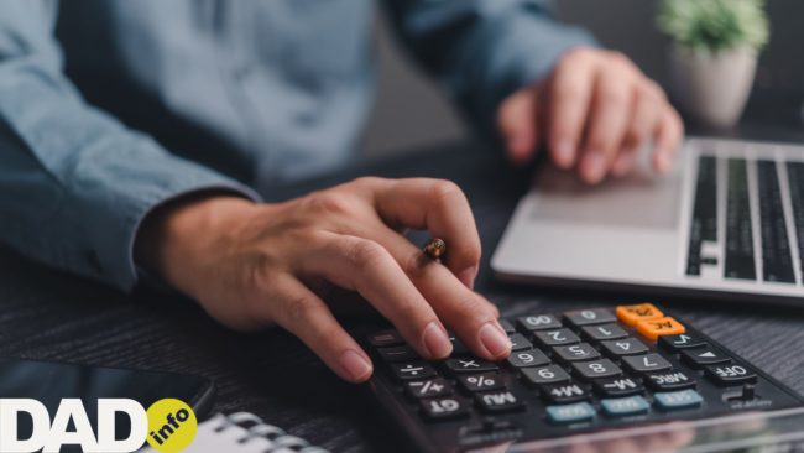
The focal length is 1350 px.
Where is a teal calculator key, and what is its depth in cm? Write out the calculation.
Pixel: (570, 412)
Opposite edges: (547, 415), (594, 411)
Span in pixels = √((594 − 547)² + (415 − 411)²) = 47 px
Real span ≈ 1.6 cm
Distance from the camera = focal length × real span / span in pixels = 1350 × 1.6 / 47 = 46.0 cm
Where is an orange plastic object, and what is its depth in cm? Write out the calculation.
Pixel: (659, 328)
Opposite edges: (637, 329), (685, 328)
Span in pixels = √((685 − 637)² + (329 − 328)²) = 48 px
Real span ≈ 1.8 cm
Distance from the camera = focal length × real span / span in pixels = 1350 × 1.8 / 48 = 50.6 cm
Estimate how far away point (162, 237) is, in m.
0.586
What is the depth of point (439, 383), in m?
0.471
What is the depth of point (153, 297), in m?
0.586
